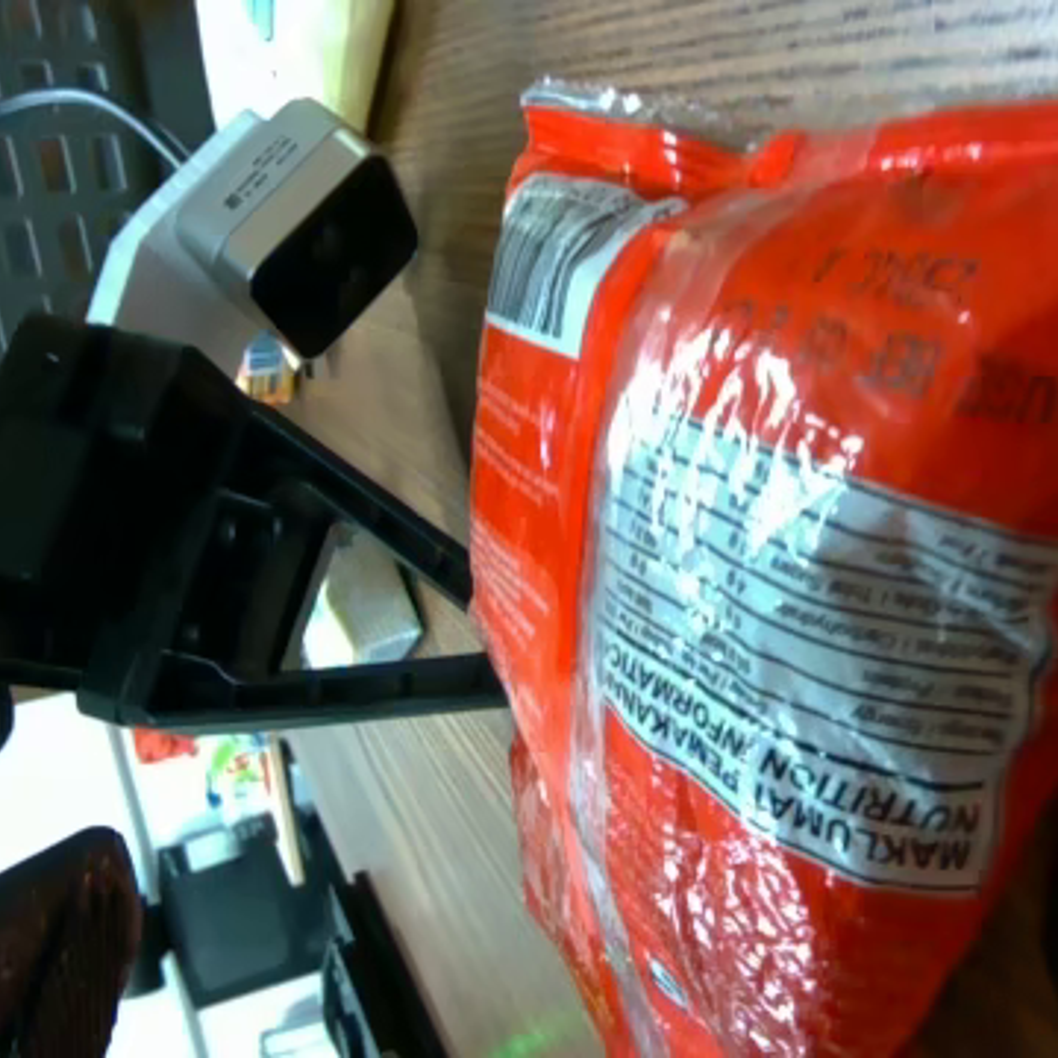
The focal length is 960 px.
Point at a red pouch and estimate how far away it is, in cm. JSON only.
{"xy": [862, 348], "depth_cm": 6.4}
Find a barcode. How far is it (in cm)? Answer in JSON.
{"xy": [577, 218], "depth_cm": 10.2}
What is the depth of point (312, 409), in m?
0.39
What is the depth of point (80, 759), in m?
2.48
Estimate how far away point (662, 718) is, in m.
0.08
